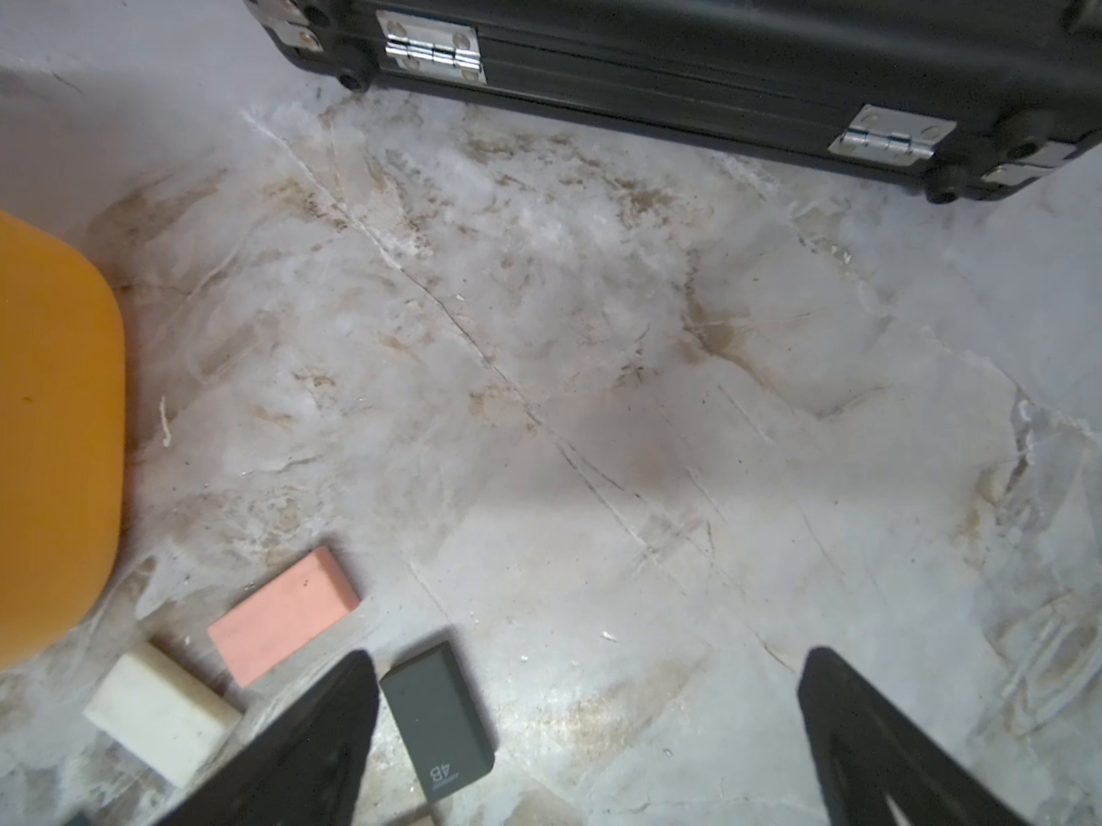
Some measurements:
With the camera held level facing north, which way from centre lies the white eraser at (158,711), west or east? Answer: west
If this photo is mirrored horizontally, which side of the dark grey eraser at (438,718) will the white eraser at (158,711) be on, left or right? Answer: right
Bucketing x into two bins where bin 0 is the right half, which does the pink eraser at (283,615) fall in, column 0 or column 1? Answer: column 1
